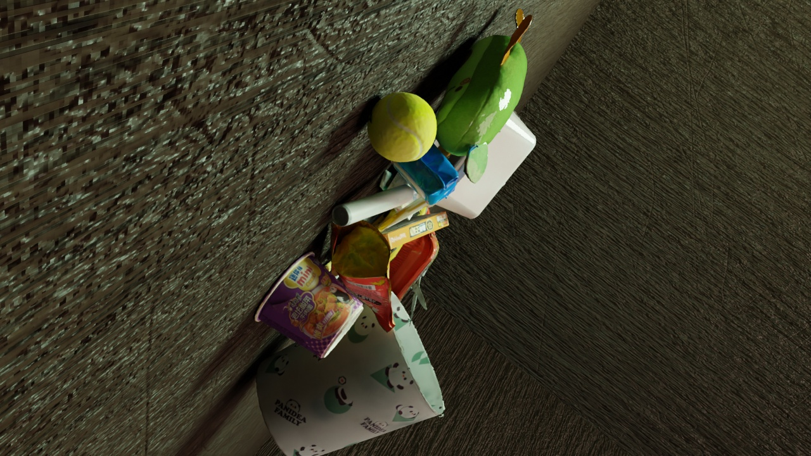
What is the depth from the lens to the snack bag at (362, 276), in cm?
79.7
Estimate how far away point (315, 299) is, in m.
0.676
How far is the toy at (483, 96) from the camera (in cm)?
72.6
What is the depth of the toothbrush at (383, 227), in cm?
83.5
